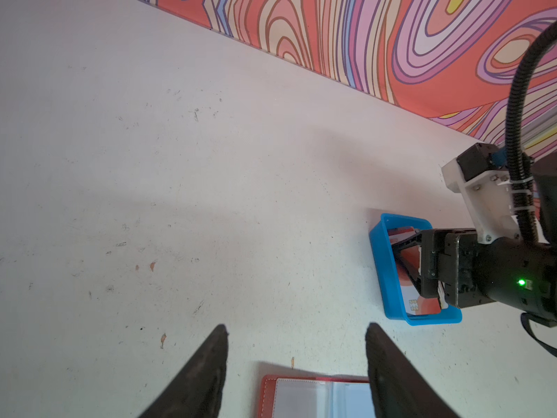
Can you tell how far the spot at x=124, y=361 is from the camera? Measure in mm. about 203mm
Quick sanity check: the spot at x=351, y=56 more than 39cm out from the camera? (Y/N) Y
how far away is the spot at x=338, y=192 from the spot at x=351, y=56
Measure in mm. about 327mm
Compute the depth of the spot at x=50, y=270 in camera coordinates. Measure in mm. about 216mm
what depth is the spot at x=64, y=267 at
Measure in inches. about 8.6in
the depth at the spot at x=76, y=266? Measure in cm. about 22.2cm
